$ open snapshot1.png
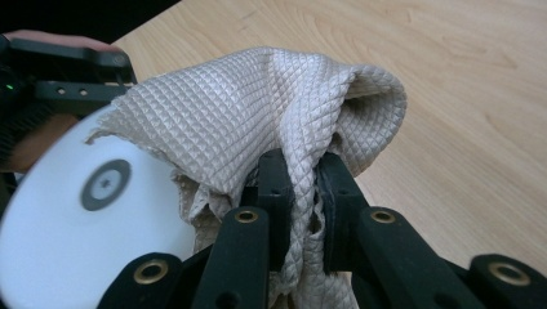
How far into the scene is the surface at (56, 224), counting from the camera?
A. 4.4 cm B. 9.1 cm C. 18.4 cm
B. 9.1 cm
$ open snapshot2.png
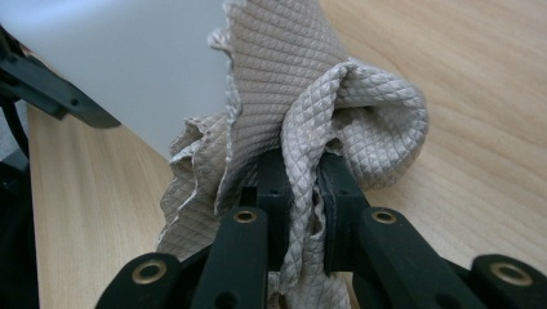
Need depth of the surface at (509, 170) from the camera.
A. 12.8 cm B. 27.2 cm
A. 12.8 cm
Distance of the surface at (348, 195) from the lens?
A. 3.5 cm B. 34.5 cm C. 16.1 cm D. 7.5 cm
D. 7.5 cm
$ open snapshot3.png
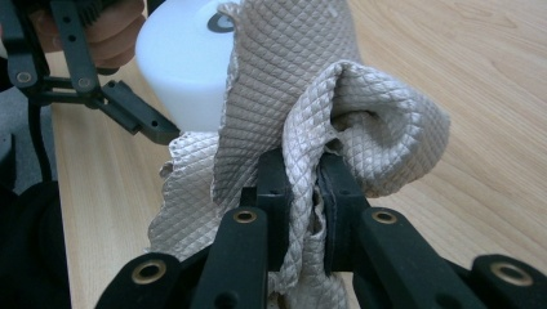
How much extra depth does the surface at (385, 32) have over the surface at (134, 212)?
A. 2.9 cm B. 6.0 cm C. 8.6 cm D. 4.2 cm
B. 6.0 cm
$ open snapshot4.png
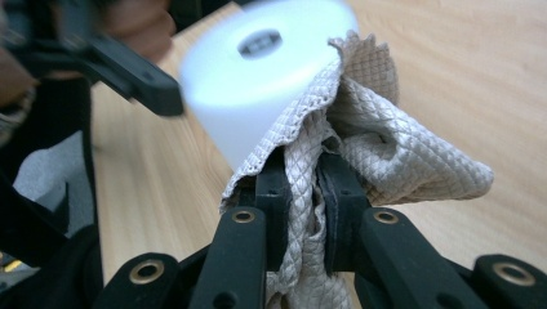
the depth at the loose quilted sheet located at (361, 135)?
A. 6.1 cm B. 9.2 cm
B. 9.2 cm
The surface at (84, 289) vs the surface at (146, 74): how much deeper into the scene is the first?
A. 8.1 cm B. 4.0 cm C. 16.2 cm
C. 16.2 cm
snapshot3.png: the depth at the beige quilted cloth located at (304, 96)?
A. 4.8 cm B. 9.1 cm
B. 9.1 cm
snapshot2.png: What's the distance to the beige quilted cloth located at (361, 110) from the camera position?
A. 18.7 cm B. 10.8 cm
B. 10.8 cm
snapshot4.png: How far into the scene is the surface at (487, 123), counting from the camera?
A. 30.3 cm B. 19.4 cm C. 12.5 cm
B. 19.4 cm
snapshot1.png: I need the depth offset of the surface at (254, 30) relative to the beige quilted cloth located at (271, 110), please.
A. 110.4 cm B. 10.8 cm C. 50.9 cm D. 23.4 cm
D. 23.4 cm
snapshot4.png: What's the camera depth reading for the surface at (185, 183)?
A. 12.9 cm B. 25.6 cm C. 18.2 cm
B. 25.6 cm
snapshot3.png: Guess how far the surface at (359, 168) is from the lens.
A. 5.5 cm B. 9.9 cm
B. 9.9 cm
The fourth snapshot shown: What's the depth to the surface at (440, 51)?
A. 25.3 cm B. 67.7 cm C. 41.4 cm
A. 25.3 cm
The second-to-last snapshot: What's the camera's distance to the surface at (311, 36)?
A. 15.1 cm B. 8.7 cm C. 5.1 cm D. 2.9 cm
B. 8.7 cm
